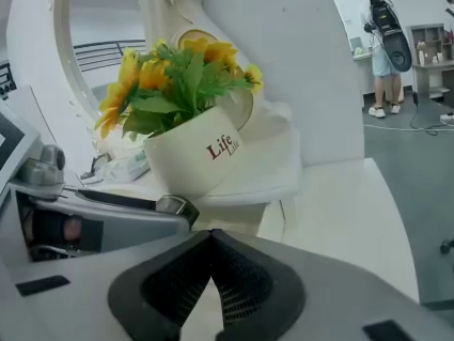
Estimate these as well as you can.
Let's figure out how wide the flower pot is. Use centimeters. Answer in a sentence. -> I'd put it at 7.4 cm.
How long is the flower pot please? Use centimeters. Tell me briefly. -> About 11.0 cm.
